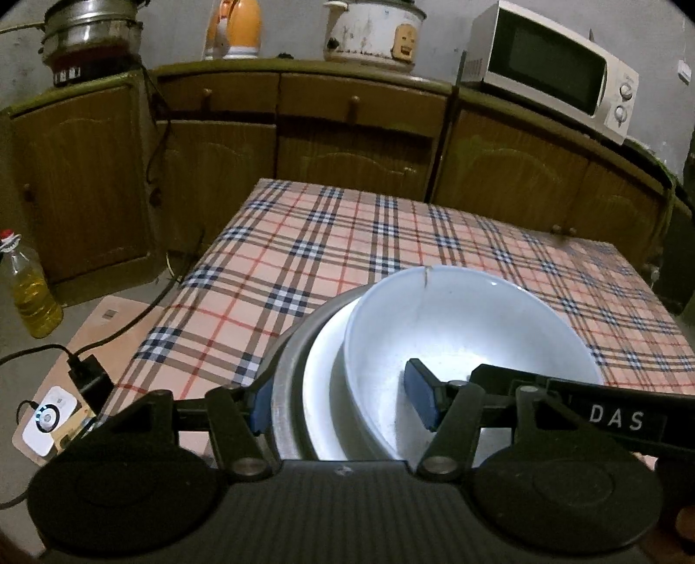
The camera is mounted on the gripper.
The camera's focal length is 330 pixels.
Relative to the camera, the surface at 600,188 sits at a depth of 61.5 centimetres.
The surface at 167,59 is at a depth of 92.6 centimetres.
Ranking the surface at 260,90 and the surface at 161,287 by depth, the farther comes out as the surface at 161,287.
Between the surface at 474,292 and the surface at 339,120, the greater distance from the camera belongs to the surface at 339,120.
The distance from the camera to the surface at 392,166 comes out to 70.2 centimetres.
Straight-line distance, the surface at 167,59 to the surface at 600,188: 161.2 centimetres.
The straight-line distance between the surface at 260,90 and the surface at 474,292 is 68.8 centimetres.
